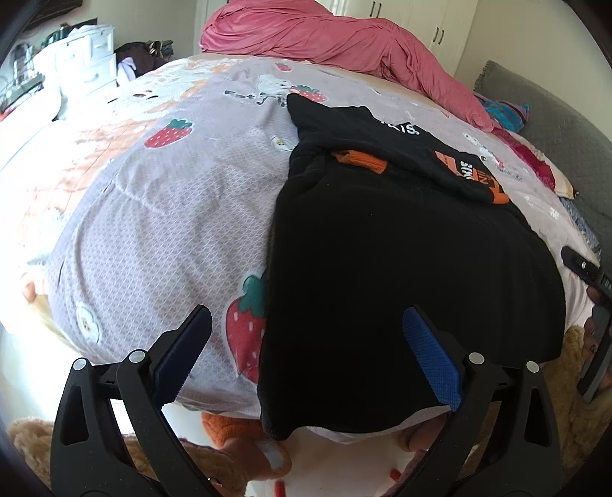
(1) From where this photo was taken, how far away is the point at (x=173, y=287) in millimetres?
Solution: It's about 123 mm away.
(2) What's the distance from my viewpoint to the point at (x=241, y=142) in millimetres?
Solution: It's about 229 mm away.
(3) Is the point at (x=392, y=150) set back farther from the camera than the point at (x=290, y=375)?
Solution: yes
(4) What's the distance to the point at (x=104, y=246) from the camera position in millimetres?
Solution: Roughly 121 mm.
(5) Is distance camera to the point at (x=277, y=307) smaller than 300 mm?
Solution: yes
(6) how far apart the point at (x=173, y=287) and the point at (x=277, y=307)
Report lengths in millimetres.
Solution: Just about 64 mm.
